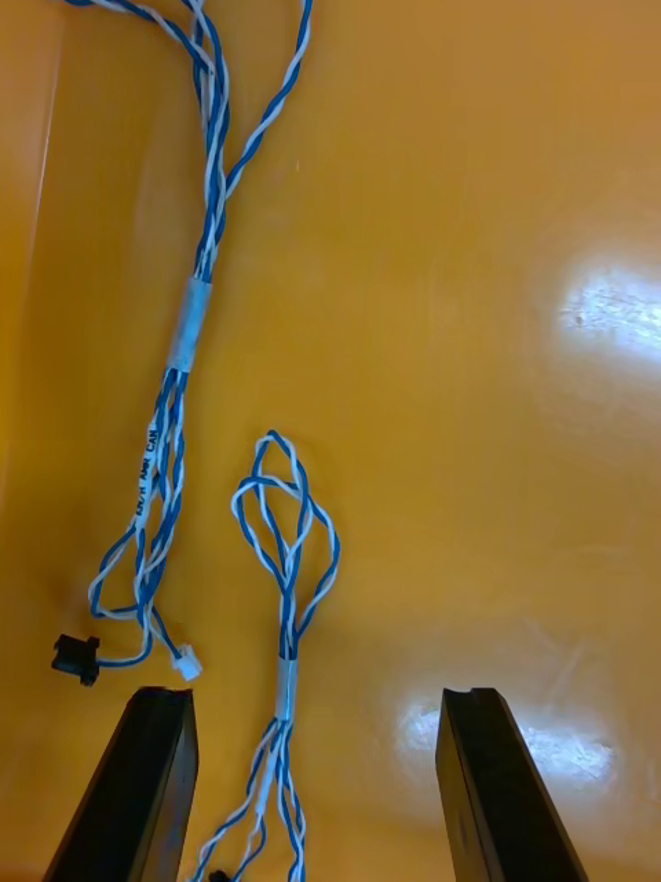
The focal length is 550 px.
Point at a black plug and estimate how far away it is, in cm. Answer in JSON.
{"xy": [77, 656], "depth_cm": 13.1}
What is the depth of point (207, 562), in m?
0.14
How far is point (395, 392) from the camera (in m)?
0.12
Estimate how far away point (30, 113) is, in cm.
10.9
